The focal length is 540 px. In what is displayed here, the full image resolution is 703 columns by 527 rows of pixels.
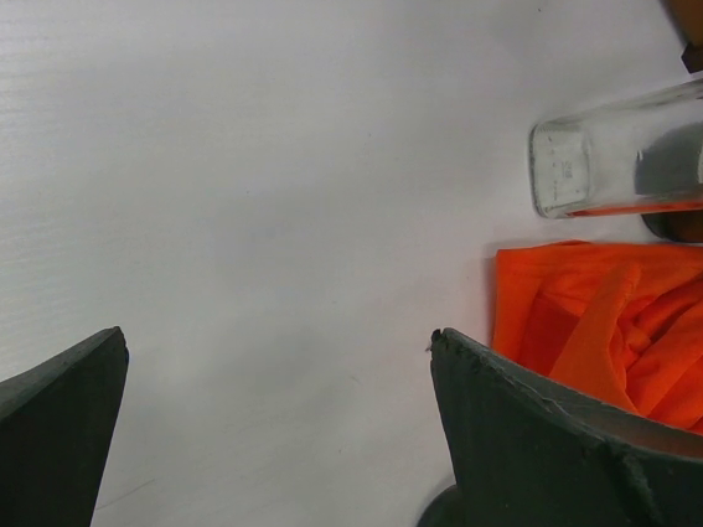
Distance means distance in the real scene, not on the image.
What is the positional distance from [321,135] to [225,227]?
0.198ft

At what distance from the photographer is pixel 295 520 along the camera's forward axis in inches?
8.93

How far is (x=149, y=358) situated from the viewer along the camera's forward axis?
0.630 ft

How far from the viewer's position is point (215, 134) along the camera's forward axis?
0.21 meters

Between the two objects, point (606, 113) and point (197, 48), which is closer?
point (197, 48)

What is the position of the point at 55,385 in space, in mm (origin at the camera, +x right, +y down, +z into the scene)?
(-56, 23, 95)

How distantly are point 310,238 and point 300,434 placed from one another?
0.09 meters

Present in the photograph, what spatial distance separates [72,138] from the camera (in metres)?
0.18

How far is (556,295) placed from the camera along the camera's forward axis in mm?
301

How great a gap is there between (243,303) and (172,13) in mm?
115

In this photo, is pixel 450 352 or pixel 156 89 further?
pixel 156 89

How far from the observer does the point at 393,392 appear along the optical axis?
0.26m

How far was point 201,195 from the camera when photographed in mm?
204

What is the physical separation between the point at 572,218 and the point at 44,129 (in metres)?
0.28

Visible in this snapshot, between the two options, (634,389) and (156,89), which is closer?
(156,89)

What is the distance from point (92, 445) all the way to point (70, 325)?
3.01 inches

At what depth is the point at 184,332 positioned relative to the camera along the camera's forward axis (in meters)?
0.20

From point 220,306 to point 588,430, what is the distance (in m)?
0.15

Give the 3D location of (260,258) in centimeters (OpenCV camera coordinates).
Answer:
(-3.8, -0.2, 21.8)

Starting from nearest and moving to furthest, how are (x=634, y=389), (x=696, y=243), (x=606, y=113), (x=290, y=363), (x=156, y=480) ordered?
(x=156, y=480), (x=290, y=363), (x=634, y=389), (x=606, y=113), (x=696, y=243)

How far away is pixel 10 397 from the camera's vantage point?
8.6 centimetres

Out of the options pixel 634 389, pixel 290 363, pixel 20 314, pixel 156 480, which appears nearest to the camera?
pixel 20 314

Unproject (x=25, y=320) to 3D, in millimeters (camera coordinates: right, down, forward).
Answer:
(-111, 19, 169)
